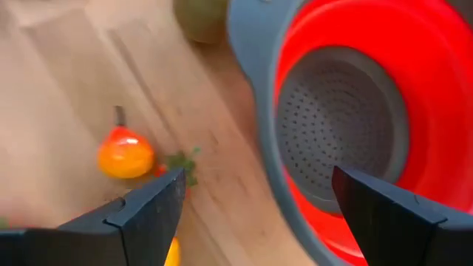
1. To get the orange fruit near (126, 154) out of the picture by the longest sideways route, do I slide it left or right? Format: JSON
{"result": "right"}
2. If the orange fruit near (126, 154) is nudged a bit to the right in the camera view, does the horizontal gap between it and the strainer near (346, 111) shrink? Format: JSON
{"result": "yes"}
3. Reading the photo as a north-up map, which of the orange fruit near (126, 154) or the strainer near (346, 111) would you reach first when walking in from its northern edge? Format: JSON
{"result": "the strainer"}
4. In a 180-degree rotated copy of this photo, is the gripper to the right of the strainer near (346, 111)? Format: JSON
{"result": "yes"}
